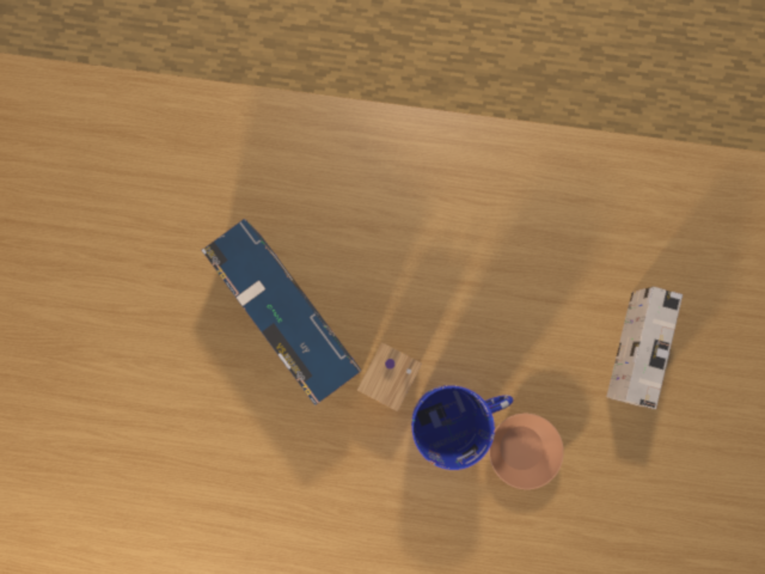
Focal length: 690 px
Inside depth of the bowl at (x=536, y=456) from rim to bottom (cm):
3.1 cm
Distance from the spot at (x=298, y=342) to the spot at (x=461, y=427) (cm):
26.4 cm
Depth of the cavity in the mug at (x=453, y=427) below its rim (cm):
12.5 cm
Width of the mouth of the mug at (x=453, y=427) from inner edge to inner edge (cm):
9.6 cm
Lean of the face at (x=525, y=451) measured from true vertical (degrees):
90°
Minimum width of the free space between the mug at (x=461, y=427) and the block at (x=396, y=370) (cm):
1.7 cm
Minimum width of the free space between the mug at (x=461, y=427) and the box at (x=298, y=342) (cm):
8.3 cm
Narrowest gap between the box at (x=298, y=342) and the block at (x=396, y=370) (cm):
0.7 cm
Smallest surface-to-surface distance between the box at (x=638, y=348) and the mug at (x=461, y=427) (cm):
14.3 cm
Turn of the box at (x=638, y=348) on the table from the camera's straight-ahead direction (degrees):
19°
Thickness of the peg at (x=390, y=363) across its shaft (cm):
1.3 cm
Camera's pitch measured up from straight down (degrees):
6°
